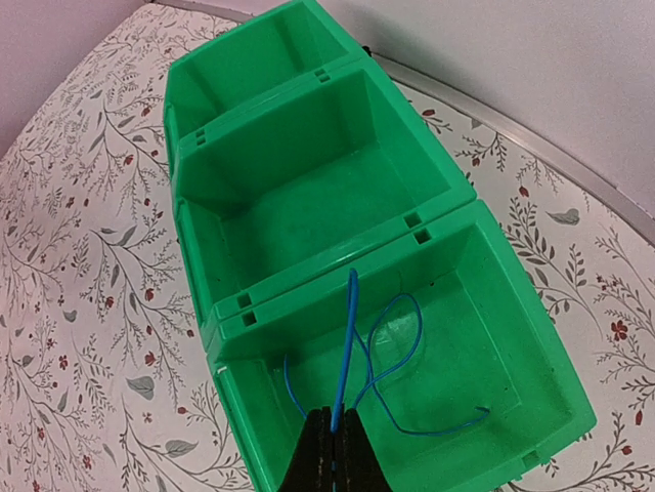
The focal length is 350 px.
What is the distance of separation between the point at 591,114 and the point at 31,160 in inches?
29.49

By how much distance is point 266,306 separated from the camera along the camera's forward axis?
159 millimetres

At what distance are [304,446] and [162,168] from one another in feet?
1.072

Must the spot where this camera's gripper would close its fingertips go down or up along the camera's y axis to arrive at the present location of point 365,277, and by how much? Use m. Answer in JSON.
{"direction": "up", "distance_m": 0.037}

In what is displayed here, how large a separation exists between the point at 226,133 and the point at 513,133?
22.7cm

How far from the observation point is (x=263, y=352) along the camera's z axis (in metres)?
0.206

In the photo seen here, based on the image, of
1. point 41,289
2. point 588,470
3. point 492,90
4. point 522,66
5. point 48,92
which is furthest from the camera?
point 48,92

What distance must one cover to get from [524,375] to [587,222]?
0.131m

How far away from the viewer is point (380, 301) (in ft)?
0.675

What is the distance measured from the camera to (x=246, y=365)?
0.204 meters

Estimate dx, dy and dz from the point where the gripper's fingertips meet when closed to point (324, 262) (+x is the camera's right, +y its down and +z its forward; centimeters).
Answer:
(-0.3, -4.3, 6.7)

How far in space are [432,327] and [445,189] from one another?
9.1 centimetres

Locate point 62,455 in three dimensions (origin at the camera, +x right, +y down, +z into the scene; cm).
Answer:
(-26.9, 21.4, 23.5)

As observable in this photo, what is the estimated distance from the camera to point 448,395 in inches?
7.61

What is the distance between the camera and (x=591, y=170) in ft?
0.769

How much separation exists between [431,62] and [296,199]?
183 millimetres

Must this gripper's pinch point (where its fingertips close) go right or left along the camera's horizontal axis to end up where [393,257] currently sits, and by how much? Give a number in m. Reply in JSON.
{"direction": "right", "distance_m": 0.027}

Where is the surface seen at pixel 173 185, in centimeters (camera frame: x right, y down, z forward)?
(-11.3, -4.2, 23.4)

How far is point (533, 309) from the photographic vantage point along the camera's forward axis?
0.130 m

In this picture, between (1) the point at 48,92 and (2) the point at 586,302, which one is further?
(1) the point at 48,92

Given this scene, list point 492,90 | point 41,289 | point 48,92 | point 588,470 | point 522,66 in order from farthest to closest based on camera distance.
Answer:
point 48,92 > point 41,289 > point 492,90 > point 522,66 > point 588,470

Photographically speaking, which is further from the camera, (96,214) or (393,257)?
(96,214)

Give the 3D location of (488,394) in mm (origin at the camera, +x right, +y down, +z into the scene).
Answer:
(99, 93, 187)

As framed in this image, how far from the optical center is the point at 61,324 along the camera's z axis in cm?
29.0

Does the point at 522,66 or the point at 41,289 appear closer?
the point at 522,66

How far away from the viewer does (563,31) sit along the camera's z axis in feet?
0.535

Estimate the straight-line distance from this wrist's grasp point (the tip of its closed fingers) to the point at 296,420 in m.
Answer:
0.134
